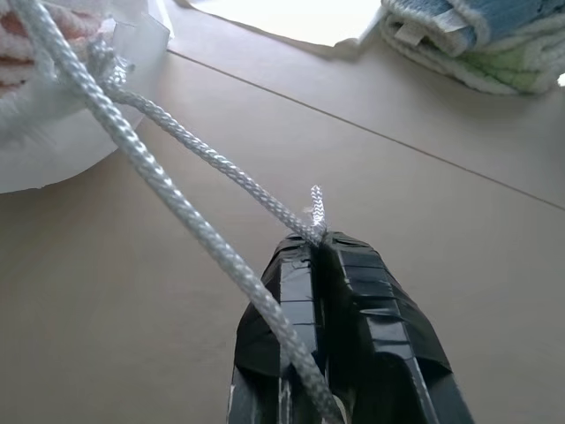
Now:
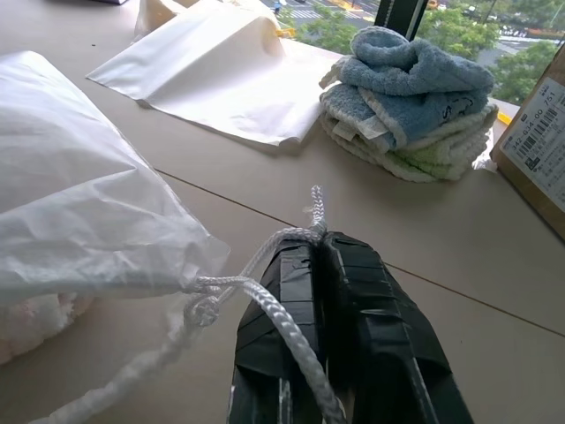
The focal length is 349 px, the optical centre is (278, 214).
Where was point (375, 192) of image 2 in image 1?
[445, 100]
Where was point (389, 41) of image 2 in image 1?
out of view
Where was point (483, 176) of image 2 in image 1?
out of view
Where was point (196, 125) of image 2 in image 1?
[240, 26]
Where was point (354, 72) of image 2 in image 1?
out of view
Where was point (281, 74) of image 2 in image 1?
out of view
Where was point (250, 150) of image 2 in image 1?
[300, 52]
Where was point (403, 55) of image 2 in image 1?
out of view
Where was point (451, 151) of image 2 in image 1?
[542, 54]
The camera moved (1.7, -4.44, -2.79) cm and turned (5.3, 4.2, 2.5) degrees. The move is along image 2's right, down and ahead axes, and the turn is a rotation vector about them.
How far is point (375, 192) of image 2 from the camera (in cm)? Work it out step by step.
In image 1: (445, 100)
Lens distortion: small
Without the rotation = (445, 100) rotated by (-5.3, -4.2, -2.5) degrees = (407, 131)
Parallax in y = 131 - 192 = -61 px
Pixels from centre = 131 - 214 = -83 px
Depth = (focal length * move down - pixels from centre * move ahead) / parallax = (349 * (-4.44) - (-83) * (-2.79)) / (-61) = (-1549.56 - 231.57) / (-61) = -1781.13 / (-61) = 29.2 cm
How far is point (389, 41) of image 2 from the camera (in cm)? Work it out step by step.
In image 1: out of view, so can't triangulate
Depth ~ 32.4 cm
